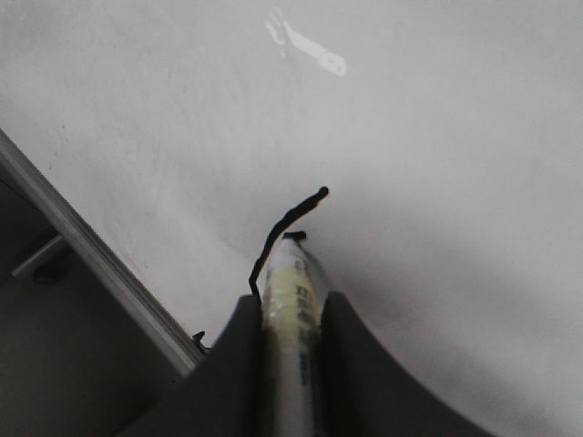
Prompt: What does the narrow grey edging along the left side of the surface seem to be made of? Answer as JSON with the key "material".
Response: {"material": "metal"}

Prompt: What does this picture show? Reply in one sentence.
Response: A dark gripper holds a pale, black-tipped marker over a white board that has a curved black line drawn on it.

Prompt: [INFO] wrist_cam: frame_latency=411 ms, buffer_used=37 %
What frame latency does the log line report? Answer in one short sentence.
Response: The frame latency is 411 ms.

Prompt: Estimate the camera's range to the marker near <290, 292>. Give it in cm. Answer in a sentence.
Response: I'd estimate 10.8 centimetres.

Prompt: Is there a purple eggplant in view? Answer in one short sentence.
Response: No, there is no purple eggplant in view.

